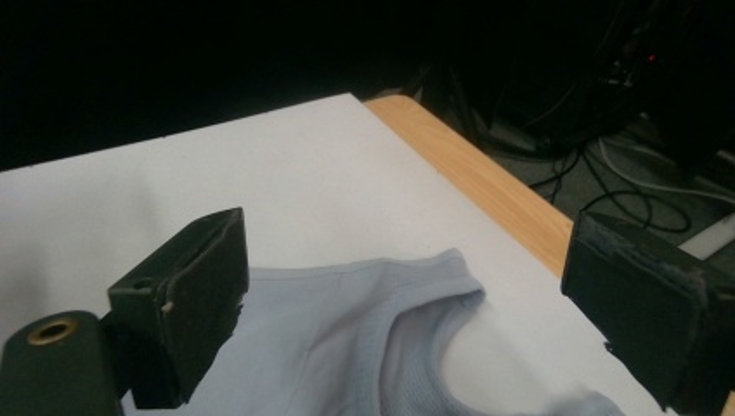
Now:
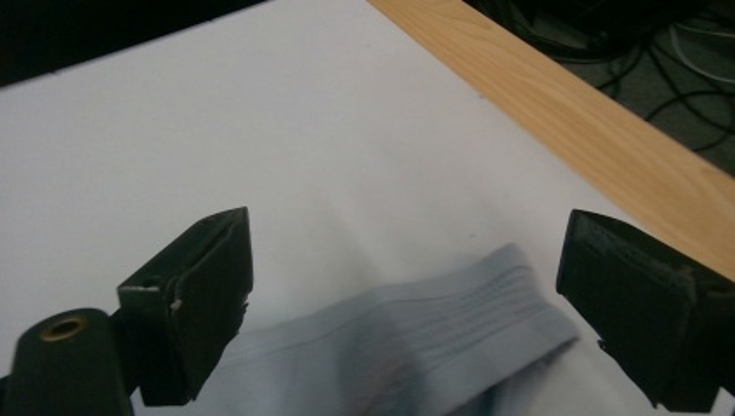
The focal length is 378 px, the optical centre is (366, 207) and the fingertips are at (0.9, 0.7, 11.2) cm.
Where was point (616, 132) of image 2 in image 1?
[520, 201]
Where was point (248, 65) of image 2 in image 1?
[291, 142]
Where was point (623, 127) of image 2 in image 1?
[524, 197]
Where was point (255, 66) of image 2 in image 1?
[296, 143]
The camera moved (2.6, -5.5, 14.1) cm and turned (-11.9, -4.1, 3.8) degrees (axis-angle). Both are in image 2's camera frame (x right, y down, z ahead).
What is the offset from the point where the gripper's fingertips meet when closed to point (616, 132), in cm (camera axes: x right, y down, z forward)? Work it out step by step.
Same point in image 1: (520, 201)
Lens distortion: small
Corrected for the turn = (520, 201) rotated by (11.9, 4.1, -3.8) degrees = (554, 108)
Shift in x = 554 - 616 = -62 px
Pixels from centre = 554 - 366 = 188 px
Depth = (focal length × move right - pixels from centre × move ahead) / shift = (378 × 2.6 - 188 × 14.1) / (-62) = (982.8 - 2650.8) / (-62) = -1668 / (-62) = 26.9 cm
Right of the camera = (x - centre x) × depth / focal length = (616 - 366) × 26.9 / 378 = 17.8 cm
Down from the camera = (y - centre y) × depth / focal length = (132 - 207) × 26.9 / 378 = -5.3 cm
Offset = (right, down, depth) - fingertips = (17.8, -5.3, 26.9) - (0.9, 0.7, 11.2) = (16.9, -6.0, 15.7) cm
Between the fingers? no
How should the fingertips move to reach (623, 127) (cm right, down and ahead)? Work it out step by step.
Same point in image 1: (524, 197)
Lens distortion: small
Corrected for the turn = (524, 197) rotated by (11.9, 4.1, -3.8) degrees = (559, 103)
Shift in x = 559 - 623 = -64 px
Pixels from centre = 559 - 366 = 193 px
Depth = (focal length × move right - pixels from centre × move ahead) / shift = (378 × 2.6 - 193 × 14.1) / (-64) = (982.8 - 2721.3) / (-64) = -1738.5 / (-64) = 27.2 cm
Right of the camera = (x - centre x) × depth / focal length = (623 - 366) × 27.2 / 378 = 18.5 cm
Down from the camera = (y - centre y) × depth / focal length = (127 - 207) × 27.2 / 378 = -5.8 cm
Offset = (right, down, depth) - fingertips = (18.5, -5.8, 27.2) - (0.9, 0.7, 11.2) = (17.6, -6.5, 16.0) cm
Between the fingers? no
